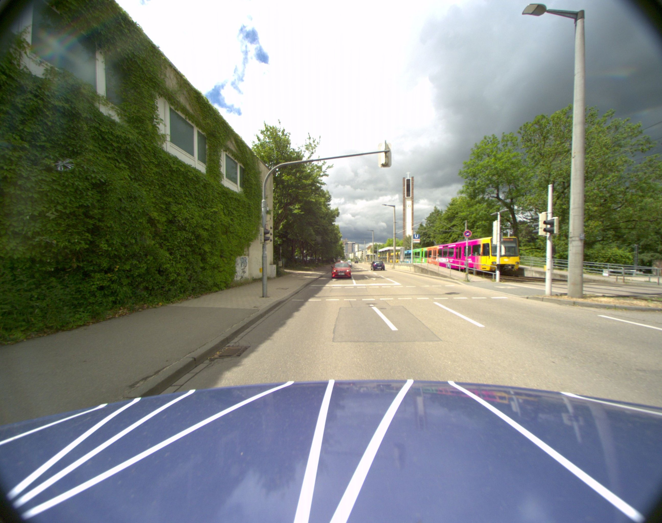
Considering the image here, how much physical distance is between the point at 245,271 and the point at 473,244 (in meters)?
21.8

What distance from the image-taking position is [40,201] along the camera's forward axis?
446cm

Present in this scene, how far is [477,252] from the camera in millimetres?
22111

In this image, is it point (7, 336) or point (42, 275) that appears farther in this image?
point (42, 275)

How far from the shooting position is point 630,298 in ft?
28.6

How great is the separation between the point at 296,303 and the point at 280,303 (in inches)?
26.4

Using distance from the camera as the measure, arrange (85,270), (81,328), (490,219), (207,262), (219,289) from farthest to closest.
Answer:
(490,219) → (219,289) → (207,262) → (85,270) → (81,328)

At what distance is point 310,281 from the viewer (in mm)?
17905

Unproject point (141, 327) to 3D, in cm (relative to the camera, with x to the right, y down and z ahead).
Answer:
(-443, 146, 539)

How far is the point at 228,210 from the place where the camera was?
11.8 metres

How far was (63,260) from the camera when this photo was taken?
4796mm

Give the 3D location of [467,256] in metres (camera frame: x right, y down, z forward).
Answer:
(14.30, -0.80, 24.53)

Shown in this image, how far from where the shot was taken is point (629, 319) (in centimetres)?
611

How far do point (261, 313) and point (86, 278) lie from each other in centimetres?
409

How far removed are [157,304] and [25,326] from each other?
2929 millimetres

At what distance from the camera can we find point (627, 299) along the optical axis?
860 centimetres

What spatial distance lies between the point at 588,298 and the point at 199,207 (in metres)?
15.4

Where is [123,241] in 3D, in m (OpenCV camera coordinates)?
(-5.36, -0.57, 5.98)

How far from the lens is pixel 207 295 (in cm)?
982

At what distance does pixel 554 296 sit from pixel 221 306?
1187cm

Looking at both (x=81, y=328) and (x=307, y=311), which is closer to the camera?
(x=81, y=328)

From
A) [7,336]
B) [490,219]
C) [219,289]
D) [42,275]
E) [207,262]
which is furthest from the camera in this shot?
[490,219]

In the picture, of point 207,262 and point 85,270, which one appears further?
point 207,262
